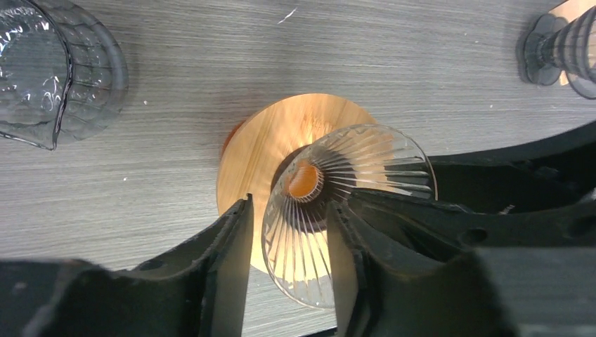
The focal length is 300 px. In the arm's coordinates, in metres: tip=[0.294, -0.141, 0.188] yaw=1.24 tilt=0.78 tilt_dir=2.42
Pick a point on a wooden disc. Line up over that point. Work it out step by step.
Wooden disc: pixel (284, 128)
Where the gripper would land: (276, 194)
Error right in the picture ≈ 0.007 m
Error up in the picture ≈ 0.037 m
Picture right, in the arm's axes = (cos(yaw), sin(yaw)) = (cos(1.24), sin(1.24)) = (0.325, 0.946)
Picture up, in the arm's axes = (-sin(yaw), cos(yaw)) = (-0.946, 0.325)
Move = error right * picture right + error up * picture up = 0.007 * (0.325, 0.946) + 0.037 * (-0.946, 0.325) = (-0.033, 0.019) m
New position = tip + move = (0.294, -0.141) + (-0.033, 0.019) = (0.261, -0.122) m
Distance to move = sqrt((-0.033)^2 + 0.019^2) = 0.038 m
Lined up already (within 0.02 m)? 0.038 >= 0.02, so no
